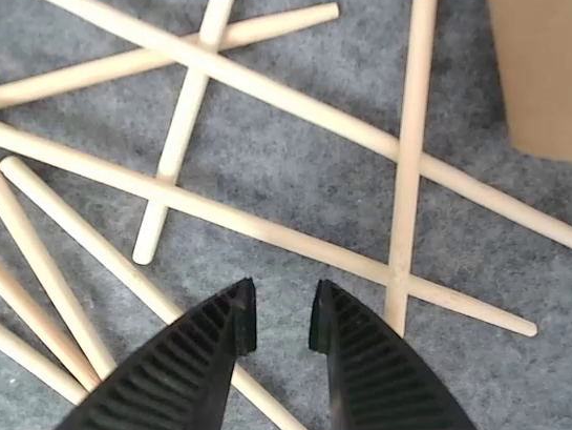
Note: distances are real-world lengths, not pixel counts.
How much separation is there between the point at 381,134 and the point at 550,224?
56 mm

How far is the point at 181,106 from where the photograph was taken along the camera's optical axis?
12.6 cm

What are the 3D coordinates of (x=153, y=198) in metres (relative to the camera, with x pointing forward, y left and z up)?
(0.128, 0.035, 0.004)

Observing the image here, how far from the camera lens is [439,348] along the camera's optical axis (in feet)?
0.482

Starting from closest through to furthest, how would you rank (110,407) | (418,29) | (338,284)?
(110,407) → (418,29) → (338,284)

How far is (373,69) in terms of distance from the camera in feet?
0.431

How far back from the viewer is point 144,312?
5.69 inches

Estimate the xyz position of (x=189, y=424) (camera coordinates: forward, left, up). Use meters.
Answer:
(0.083, 0.017, -0.036)

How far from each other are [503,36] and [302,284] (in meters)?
0.083

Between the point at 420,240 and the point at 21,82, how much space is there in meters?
0.119

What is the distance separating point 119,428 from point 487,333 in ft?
0.367

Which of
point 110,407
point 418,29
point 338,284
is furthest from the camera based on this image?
point 338,284

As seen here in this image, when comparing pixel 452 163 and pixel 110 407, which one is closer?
pixel 110 407

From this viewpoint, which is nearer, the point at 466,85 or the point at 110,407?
the point at 110,407

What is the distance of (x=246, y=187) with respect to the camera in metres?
0.138

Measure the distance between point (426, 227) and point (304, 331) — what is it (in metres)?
0.049

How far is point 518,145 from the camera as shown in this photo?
109 mm

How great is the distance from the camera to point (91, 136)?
0.134m

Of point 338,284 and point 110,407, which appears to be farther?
point 338,284

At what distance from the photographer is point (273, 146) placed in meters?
0.136

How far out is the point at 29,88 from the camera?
0.128m

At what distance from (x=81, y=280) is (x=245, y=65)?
0.259 feet

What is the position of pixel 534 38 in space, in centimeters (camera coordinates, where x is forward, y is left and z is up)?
(9.3, -4.9, 3.4)
